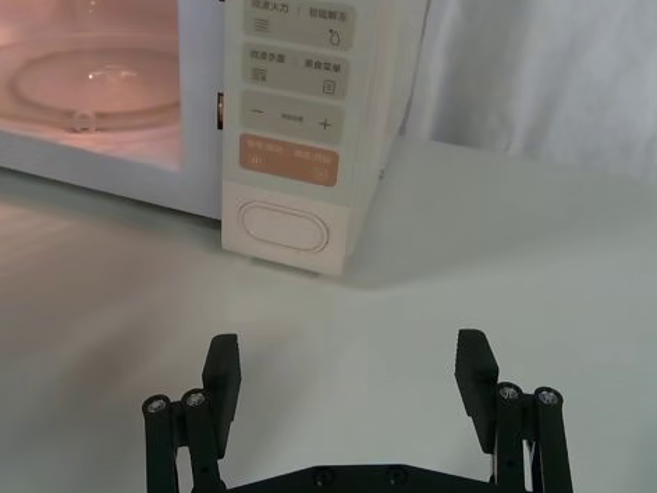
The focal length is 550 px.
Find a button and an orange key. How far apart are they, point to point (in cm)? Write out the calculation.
Button: pixel (288, 230), depth ≈ 33.7 cm
Orange key: pixel (291, 162), depth ≈ 31.4 cm
Offset in the image plane ≈ 4.2 cm
Depth offset = 33.7 − 31.4 = 2.3 cm
Distance = √(offset in the image plane² + depth offset²) = √(4.2² + 2.3²) = 4.8 cm
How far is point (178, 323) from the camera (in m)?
0.316
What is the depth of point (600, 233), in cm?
44.7
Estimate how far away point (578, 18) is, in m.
0.560
